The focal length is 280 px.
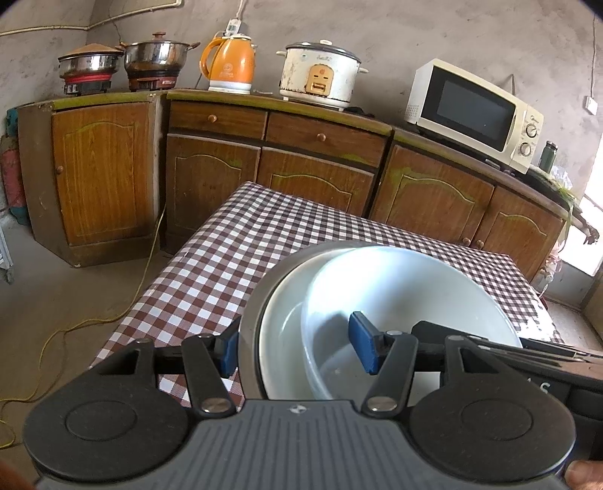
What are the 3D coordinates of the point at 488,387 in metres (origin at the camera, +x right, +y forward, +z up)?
(0.052, 0.058, -0.036)

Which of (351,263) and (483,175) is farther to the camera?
(483,175)

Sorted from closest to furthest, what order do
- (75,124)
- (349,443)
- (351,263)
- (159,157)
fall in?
(349,443) < (351,263) < (75,124) < (159,157)

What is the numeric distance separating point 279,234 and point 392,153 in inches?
17.95

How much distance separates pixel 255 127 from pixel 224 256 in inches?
20.90

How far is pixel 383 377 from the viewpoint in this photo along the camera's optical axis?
7.3 cm

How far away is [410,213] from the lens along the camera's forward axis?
0.846 m

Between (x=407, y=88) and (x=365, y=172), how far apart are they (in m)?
0.608

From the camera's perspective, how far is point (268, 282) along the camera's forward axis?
0.137 metres

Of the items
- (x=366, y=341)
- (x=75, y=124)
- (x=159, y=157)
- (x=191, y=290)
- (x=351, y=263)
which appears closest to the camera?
(x=366, y=341)

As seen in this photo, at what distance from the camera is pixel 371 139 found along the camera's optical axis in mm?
774

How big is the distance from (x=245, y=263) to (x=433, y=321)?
1.197ft

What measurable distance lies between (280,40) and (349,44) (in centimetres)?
32.2

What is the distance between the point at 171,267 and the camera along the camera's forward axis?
0.416 meters

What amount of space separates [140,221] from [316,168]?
0.721 meters

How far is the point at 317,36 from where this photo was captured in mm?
991

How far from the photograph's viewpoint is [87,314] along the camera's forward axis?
0.769 m

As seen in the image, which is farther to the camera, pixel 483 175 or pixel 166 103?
pixel 166 103

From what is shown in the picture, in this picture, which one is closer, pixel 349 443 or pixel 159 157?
pixel 349 443

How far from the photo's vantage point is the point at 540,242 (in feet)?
2.517

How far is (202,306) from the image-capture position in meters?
0.373

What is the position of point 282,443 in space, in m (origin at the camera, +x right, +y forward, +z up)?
(-0.004, 0.049, -0.039)

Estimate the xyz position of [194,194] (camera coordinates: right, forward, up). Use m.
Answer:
(-0.390, 0.975, 0.227)
